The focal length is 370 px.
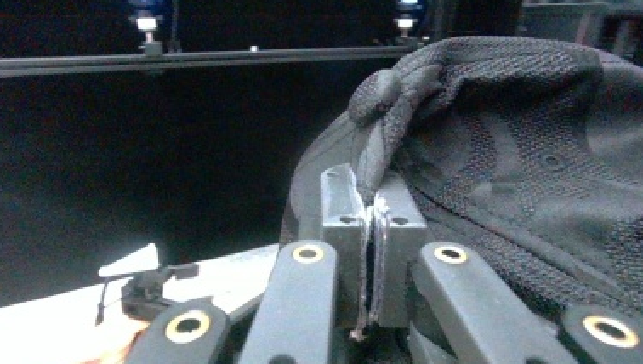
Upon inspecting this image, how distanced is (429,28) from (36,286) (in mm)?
1690

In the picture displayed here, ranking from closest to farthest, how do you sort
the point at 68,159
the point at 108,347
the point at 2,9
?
the point at 108,347
the point at 2,9
the point at 68,159

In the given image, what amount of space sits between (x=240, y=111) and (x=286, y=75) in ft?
0.67

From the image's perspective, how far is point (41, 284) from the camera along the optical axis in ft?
3.97

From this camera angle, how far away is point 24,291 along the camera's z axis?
1200 mm

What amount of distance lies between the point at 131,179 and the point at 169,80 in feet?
1.14

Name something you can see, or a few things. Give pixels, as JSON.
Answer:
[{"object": "cap", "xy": [541, 165]}]

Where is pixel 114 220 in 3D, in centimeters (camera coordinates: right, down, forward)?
(-69.1, 12.8, 123.1)

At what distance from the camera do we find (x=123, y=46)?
3.517 feet

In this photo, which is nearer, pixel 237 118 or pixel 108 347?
pixel 108 347

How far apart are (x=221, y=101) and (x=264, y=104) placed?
0.489 ft

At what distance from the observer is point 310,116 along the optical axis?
1405 millimetres

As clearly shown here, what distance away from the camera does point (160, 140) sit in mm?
1201

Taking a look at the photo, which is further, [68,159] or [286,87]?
[286,87]

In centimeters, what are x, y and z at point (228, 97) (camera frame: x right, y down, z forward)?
(-31.1, -28.3, 123.8)

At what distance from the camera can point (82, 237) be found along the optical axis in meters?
1.21

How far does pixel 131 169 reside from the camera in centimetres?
119.5

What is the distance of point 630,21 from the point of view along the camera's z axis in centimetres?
135.7
